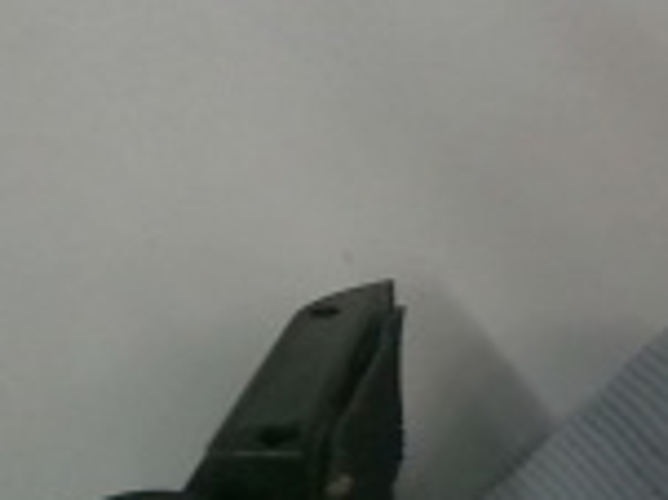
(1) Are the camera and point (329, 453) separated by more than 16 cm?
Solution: no
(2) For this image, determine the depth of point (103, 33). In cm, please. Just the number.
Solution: 14.2
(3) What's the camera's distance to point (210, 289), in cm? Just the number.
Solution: 12.3
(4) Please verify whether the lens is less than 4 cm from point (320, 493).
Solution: no
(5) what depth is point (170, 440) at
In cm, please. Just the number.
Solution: 11.6
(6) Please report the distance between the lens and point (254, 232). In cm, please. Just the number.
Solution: 12.6
